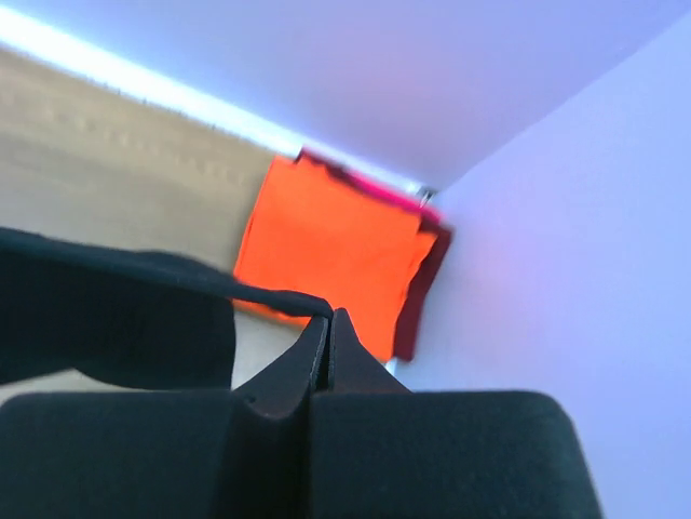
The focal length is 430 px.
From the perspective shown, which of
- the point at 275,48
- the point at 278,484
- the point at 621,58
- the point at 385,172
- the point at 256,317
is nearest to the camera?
the point at 278,484

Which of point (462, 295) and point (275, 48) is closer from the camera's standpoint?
point (275, 48)

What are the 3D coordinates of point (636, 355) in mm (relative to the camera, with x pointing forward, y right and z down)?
(335, 229, 73)

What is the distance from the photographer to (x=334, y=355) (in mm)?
100

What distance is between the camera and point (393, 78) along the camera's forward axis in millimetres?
498

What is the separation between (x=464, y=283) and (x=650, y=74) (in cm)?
29.0

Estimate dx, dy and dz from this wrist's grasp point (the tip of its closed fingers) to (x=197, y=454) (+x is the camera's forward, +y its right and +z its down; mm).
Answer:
(-117, -6, -5)

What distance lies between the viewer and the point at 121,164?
0.530m

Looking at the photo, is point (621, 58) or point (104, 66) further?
point (104, 66)

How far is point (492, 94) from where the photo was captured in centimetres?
49.0

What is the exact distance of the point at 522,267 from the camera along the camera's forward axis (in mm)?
469

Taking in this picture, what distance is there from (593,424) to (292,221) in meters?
0.372

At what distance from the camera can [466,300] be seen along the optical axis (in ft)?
1.780

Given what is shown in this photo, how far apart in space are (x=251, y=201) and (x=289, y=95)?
0.148 meters

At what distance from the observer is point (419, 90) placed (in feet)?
1.667

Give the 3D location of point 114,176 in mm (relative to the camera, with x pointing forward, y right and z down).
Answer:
(523, -288, -106)

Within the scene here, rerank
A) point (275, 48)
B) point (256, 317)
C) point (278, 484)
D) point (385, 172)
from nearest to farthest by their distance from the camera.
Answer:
1. point (278, 484)
2. point (275, 48)
3. point (256, 317)
4. point (385, 172)

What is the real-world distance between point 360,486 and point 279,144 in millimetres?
624

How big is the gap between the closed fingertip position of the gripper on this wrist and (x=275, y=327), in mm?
417

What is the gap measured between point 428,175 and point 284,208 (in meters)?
0.249

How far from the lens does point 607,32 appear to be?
1.313 ft

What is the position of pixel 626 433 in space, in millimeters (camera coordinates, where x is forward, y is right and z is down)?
(325, 215, 131)

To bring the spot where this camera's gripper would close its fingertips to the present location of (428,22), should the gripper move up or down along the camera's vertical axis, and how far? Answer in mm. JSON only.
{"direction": "up", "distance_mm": 259}

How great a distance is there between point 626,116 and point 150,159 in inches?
21.15

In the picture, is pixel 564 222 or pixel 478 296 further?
pixel 478 296

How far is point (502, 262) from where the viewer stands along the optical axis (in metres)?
0.500

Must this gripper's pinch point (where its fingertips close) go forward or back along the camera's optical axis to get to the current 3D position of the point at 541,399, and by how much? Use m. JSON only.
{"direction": "back", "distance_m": 0.115}
